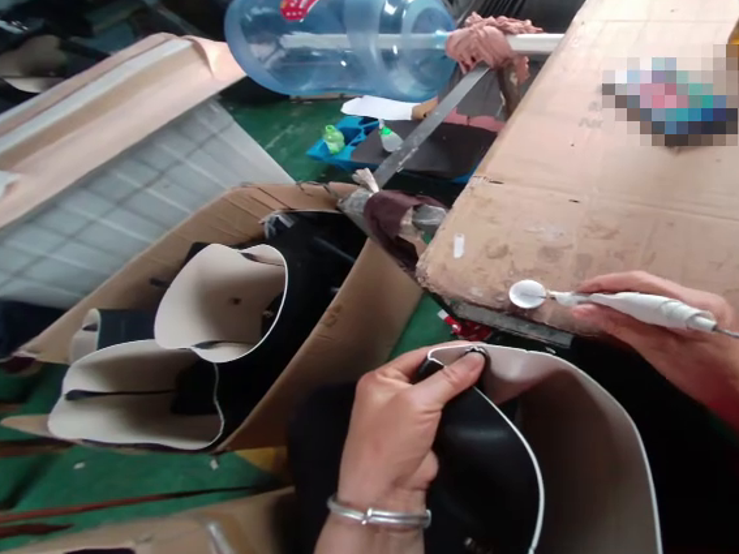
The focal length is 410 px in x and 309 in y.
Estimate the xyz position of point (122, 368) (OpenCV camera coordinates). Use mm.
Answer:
(-415, 202, 927)

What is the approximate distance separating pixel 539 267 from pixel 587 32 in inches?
18.69

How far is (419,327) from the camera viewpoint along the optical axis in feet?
3.595

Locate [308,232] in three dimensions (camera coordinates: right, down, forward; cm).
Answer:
(-14.6, -15.2, 110.5)

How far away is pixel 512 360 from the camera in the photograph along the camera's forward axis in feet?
0.997

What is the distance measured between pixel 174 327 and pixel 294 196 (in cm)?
44.9

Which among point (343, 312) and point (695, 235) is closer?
point (695, 235)

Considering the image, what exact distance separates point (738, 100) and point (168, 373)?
3.701 feet

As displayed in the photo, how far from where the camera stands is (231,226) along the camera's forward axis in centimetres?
116.1

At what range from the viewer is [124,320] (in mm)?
1052

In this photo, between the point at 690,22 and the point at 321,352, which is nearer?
the point at 690,22

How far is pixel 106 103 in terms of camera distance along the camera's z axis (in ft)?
3.740

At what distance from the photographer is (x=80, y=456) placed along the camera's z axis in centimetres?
135.3

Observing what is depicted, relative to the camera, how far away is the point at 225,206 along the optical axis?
1.122 metres

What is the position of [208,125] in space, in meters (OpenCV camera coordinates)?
(-0.402, -0.513, 1.110)

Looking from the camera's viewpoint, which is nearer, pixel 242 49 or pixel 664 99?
pixel 664 99

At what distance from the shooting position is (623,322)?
25.1 cm

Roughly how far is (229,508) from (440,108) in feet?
2.334

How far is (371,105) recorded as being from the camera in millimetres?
1461

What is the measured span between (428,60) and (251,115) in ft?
5.437

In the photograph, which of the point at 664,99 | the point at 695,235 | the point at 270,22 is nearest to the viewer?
the point at 695,235

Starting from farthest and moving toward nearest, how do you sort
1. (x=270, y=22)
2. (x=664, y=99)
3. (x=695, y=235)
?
(x=270, y=22)
(x=664, y=99)
(x=695, y=235)

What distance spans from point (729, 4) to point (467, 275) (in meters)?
0.604
